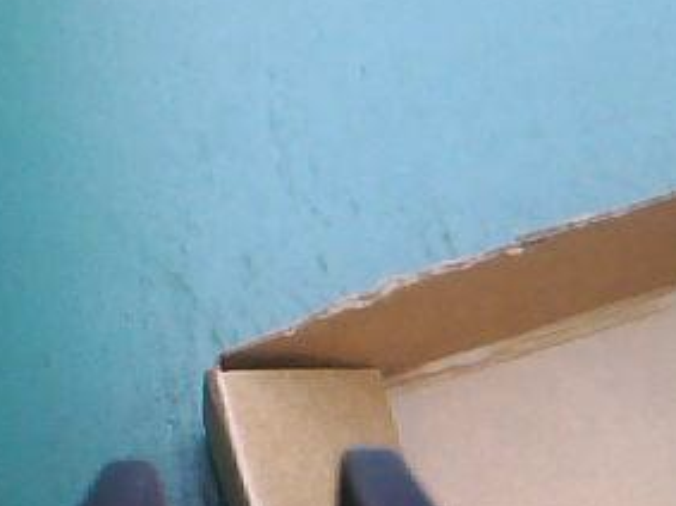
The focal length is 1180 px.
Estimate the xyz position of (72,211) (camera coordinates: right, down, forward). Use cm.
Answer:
(-9.7, -1.5, 42.4)

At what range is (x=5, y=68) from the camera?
439 millimetres

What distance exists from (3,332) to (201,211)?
0.08 meters

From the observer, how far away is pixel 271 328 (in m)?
0.42

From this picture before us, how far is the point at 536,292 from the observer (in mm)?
364

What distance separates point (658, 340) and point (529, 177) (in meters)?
0.07

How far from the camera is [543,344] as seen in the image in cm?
42.6

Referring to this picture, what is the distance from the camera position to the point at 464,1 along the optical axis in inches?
18.44

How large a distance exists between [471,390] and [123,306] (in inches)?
4.98

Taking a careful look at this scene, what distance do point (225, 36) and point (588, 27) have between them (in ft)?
0.47

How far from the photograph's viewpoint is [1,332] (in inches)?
16.07

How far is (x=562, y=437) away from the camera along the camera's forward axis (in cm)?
41.9

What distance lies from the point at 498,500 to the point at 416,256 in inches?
3.55

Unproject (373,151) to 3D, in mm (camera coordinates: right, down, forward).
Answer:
(13, -38, 444)

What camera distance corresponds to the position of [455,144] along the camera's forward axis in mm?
449

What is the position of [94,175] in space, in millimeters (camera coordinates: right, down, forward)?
(-90, -29, 429)

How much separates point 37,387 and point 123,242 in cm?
6.0

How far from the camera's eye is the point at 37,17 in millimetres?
445
